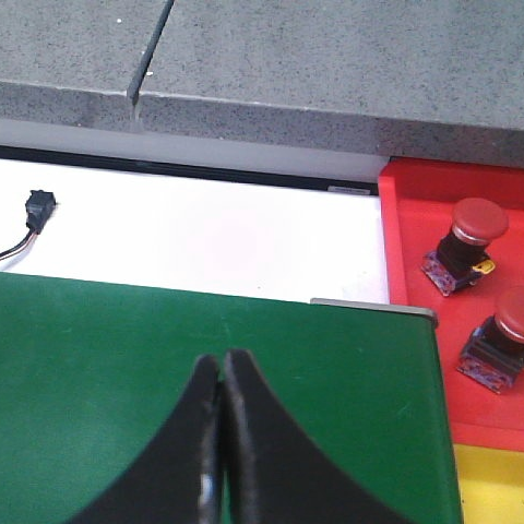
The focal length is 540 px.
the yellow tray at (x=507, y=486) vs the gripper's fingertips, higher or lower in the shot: lower
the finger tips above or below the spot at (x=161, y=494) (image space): above
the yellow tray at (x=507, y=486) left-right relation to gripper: right
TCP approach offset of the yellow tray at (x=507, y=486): 6.5 inches
